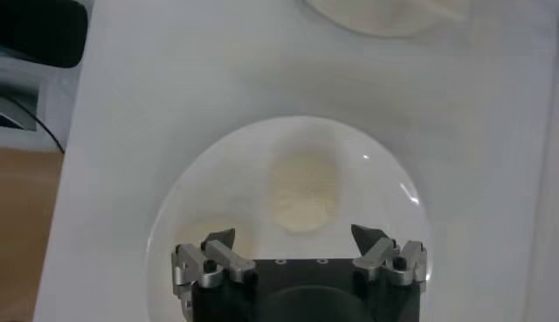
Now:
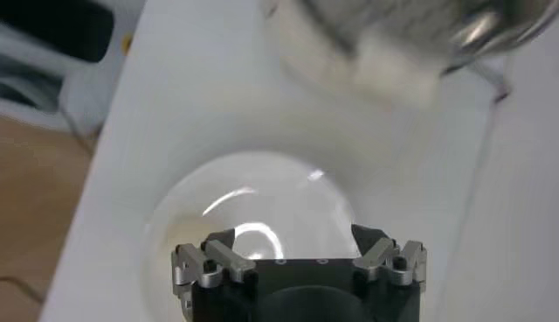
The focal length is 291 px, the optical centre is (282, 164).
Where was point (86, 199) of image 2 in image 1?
[64, 212]
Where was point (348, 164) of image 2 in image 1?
[393, 124]
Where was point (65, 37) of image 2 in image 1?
[36, 43]
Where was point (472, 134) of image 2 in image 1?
[537, 69]
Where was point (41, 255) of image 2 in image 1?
hidden
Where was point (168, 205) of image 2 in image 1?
[173, 204]
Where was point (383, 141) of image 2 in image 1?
[431, 90]
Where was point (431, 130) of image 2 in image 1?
[486, 71]
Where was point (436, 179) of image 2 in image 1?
[501, 131]
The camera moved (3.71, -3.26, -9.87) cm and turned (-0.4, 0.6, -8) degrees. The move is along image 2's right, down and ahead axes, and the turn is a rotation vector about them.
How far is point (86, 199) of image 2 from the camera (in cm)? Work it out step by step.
In image 1: (64, 212)
Lens distortion: small
Without the rotation = (64, 212) rotated by (0.4, -0.6, 8) degrees = (55, 179)
Disparity in x = 55 - 86 = -31 px
Pixels from centre = 55 - 282 = -227 px
Depth = (focal length · move right - pixels from centre · move ahead) / disparity = (291 · 3.71 - (-227) · (-9.87)) / (-31) = (1079.61 - 2240.49) / (-31) = -1160.88 / (-31) = 37.4 cm
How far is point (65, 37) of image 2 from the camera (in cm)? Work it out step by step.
In image 1: (36, 43)
Lens distortion: small
Without the rotation = (36, 43) rotated by (0.4, -0.6, 8) degrees = (50, 6)
Disparity in y = 6 - 37 = -31 px
Pixels from centre = 6 - 164 = -158 px
Depth = (focal length · move down - pixels from centre · move ahead) / disparity = (291 · (-3.26) - (-158) · (-9.87)) / (-31) = (-948.66 - 1559.46) / (-31) = -2508.12 / (-31) = 80.9 cm
